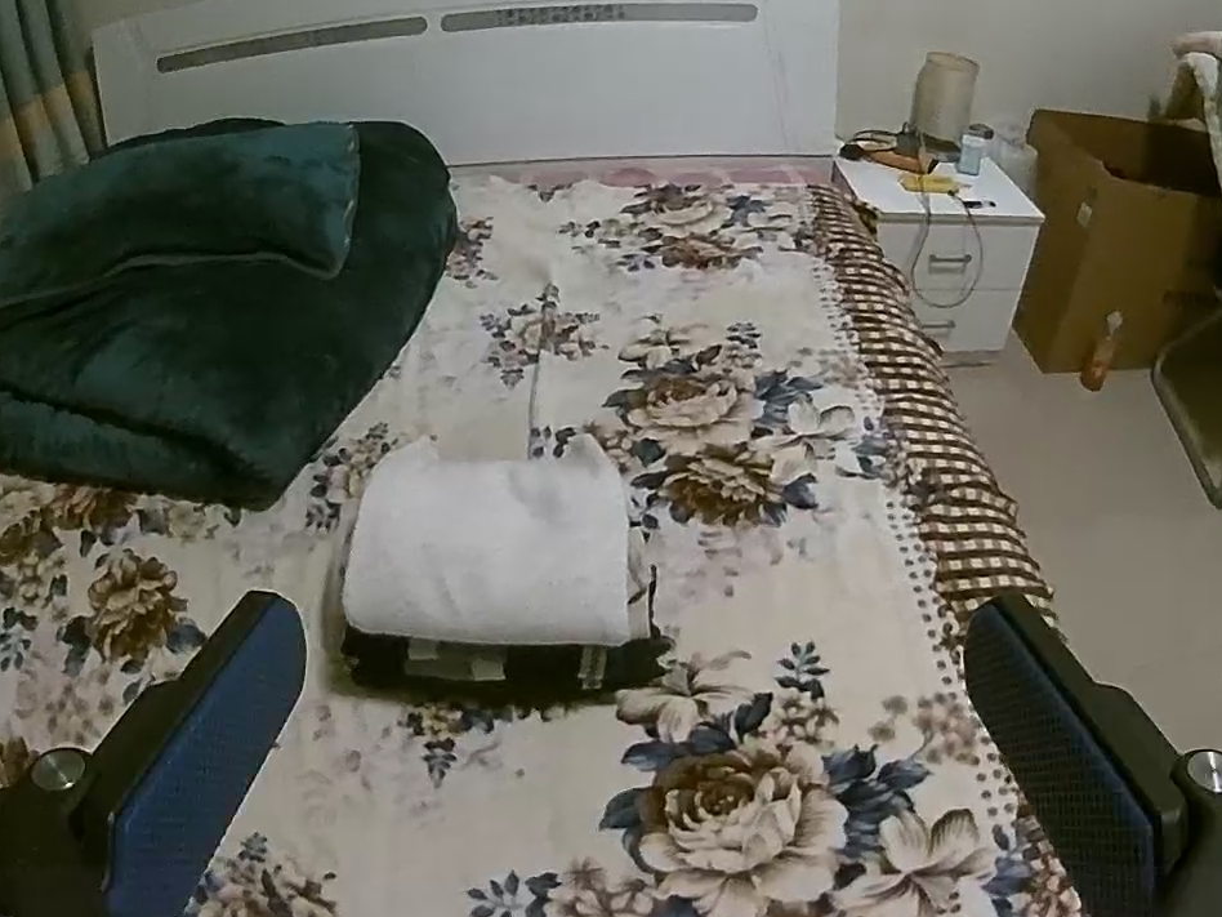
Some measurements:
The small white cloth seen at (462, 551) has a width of 0.25 meters.
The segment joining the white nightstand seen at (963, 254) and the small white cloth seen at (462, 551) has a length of 1.42 meters.
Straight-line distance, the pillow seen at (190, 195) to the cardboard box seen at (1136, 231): 1.99 meters.
